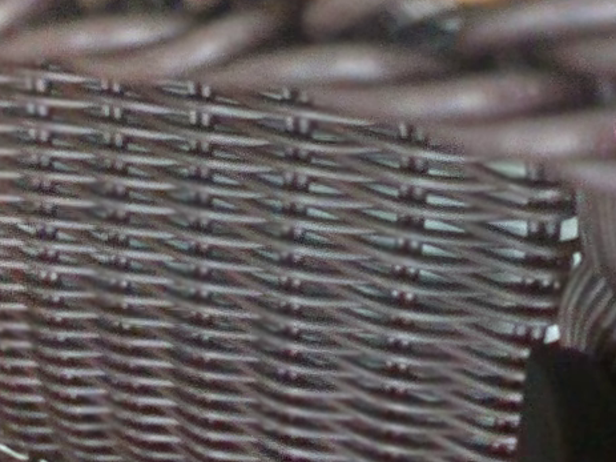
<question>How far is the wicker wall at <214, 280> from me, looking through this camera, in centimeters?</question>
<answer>20.1 centimeters</answer>
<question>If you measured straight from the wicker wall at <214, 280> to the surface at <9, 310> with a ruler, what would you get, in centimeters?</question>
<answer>6.4 centimeters</answer>
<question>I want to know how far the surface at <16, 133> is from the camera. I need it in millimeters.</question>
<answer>198 millimeters</answer>
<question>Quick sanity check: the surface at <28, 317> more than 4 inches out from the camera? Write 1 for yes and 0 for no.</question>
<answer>1</answer>
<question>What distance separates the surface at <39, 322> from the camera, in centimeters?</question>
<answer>22.2 centimeters</answer>
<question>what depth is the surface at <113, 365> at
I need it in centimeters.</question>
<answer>22.0 centimeters</answer>
